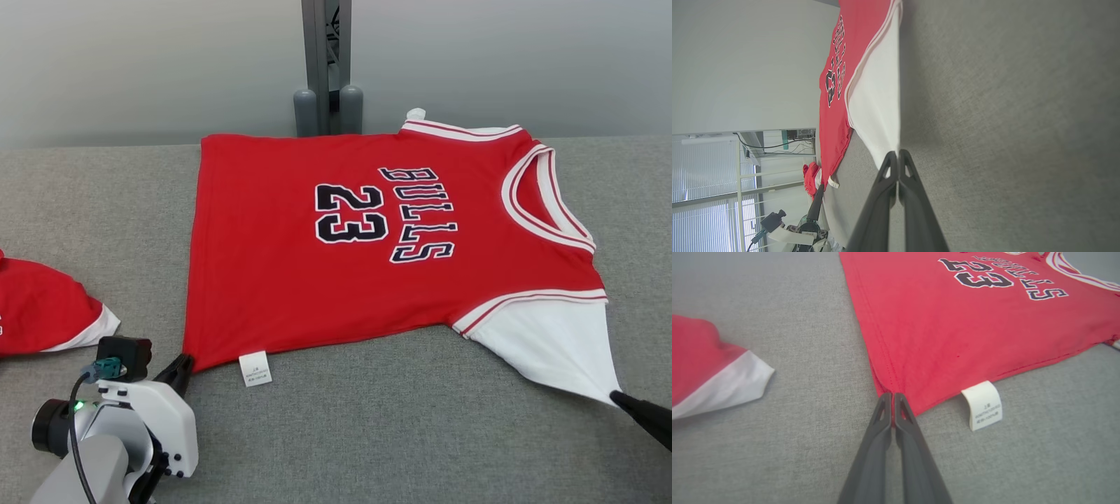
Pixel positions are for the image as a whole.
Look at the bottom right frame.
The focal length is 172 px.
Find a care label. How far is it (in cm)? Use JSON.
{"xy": [982, 405], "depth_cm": 11.5}
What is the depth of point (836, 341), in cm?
14.4
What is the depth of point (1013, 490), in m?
0.104
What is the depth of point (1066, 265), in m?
0.276
